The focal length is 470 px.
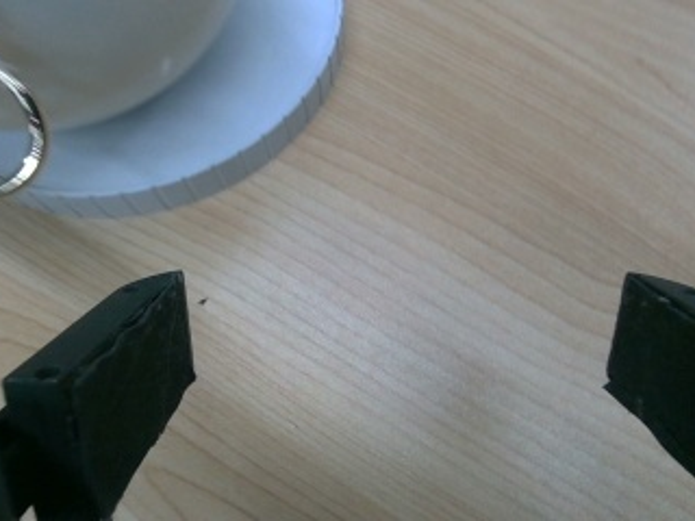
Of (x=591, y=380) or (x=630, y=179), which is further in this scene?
(x=630, y=179)

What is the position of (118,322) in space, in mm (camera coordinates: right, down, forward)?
(-35, 10, 73)

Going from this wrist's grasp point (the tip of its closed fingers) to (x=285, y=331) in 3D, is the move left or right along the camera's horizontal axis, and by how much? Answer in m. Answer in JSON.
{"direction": "left", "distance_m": 0.031}

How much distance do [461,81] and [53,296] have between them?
0.166 m

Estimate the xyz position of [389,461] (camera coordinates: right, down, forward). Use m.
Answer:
(0.013, 0.060, 0.140)

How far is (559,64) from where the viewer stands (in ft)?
0.619

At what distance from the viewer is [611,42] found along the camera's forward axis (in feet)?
0.631

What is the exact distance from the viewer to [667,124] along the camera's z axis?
17.9 cm

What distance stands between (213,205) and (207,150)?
19 mm

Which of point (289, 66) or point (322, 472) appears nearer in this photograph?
point (322, 472)

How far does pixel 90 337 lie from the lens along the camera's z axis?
69mm

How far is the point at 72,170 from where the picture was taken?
15.5 cm

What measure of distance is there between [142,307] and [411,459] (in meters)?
0.096

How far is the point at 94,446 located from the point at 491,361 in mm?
118

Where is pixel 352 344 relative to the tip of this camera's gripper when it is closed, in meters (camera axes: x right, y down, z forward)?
(-0.009, 0.018, 0.039)

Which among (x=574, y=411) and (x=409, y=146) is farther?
(x=409, y=146)

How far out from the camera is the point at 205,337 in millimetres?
151

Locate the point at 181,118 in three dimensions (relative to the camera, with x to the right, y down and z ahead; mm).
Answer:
(-57, -49, 163)

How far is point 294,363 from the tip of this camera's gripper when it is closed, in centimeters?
5.2

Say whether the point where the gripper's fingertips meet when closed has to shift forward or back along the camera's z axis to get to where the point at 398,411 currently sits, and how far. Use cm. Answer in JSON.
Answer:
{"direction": "forward", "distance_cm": 3.2}

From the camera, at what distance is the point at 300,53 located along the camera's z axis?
0.572 ft

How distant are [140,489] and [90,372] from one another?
3.69 inches

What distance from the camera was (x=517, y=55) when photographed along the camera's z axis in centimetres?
19.0

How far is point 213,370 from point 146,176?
0.218 feet

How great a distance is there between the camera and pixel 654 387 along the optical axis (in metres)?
0.080
